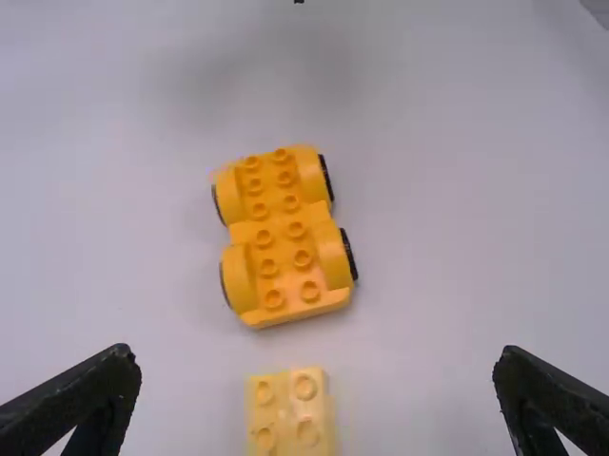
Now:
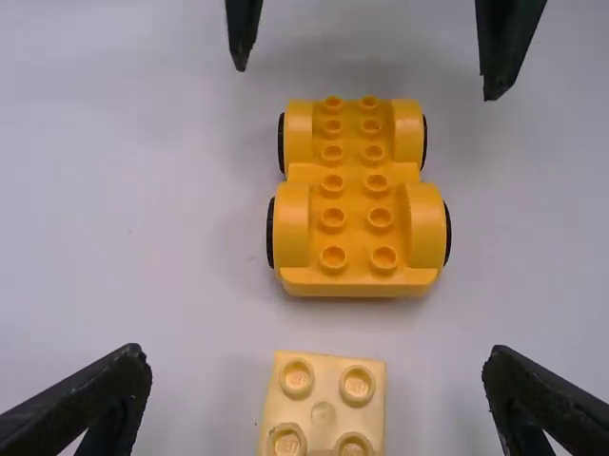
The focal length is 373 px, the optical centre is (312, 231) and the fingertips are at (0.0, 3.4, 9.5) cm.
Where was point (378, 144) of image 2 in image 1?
[292, 193]
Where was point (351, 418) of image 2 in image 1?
[303, 410]
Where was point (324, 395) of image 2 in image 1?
[283, 399]
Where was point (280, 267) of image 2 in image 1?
[238, 314]
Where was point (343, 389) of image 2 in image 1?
[294, 392]
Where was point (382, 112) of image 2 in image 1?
[291, 162]
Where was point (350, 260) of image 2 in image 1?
[286, 297]
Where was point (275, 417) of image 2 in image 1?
[254, 423]
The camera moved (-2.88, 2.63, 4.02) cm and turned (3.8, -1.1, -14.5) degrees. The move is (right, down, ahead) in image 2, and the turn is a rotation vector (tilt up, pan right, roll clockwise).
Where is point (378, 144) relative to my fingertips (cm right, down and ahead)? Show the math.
Same point in image 1: (292, 193)
Lens distortion: small
Corrected for the turn = (292, 193) rotated by (-3.8, 1.1, 14.5) degrees = (306, 215)
Disparity in x = 306 − 378 = -72 px
Pixels from centre = 306 − 312 = -6 px
Depth = (focal length × move right − pixels from centre × move ahead) ÷ disparity = (373 × (-2.88) − (-6) × 4.02) ÷ (-72) = (-1074.24 − (-24.12)) ÷ (-72) = -1050.12 ÷ (-72) = 14.6 cm
Right of the camera = (x − centre x) × depth ÷ focal length = (378 − 312) × 14.6 ÷ 373 = 2.6 cm
Down from the camera = (y − centre y) × depth ÷ focal length = (144 − 231) × 14.6 ÷ 373 = -3.4 cm
Offset = (right, down, depth) − fingertips = (2.6, -3.4, 14.6) − (0.0, 3.4, 9.5) = (2.6, -6.8, 5.1) cm
Between the fingers? no
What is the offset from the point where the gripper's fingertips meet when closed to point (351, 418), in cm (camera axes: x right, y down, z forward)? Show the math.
Same point in image 1: (303, 410)
Lens distortion: small
Corrected for the turn = (303, 410) rotated by (-3.8, 1.1, 14.5) degrees = (261, 434)
Disparity in x = 261 − 351 = -90 px
Pixels from centre = 261 − 312 = -51 px
Depth = (focal length × move right − pixels from centre × move ahead) ÷ disparity = (373 × (-2.88) − (-51) × 4.02) ÷ (-90) = (-1074.24 − (-205.02)) ÷ (-90) = -869.22 ÷ (-90) = 9.7 cm
Right of the camera = (x − centre x) × depth ÷ focal length = (351 − 312) × 9.7 ÷ 373 = 1.0 cm
Down from the camera = (y − centre y) × depth ÷ focal length = (418 − 231) × 9.7 ÷ 373 = 4.9 cm
Offset = (right, down, depth) − fingertips = (1.0, 4.9, 9.7) − (0.0, 3.4, 9.5) = (1.0, 1.5, 0.2) cm
Between the fingers? maybe
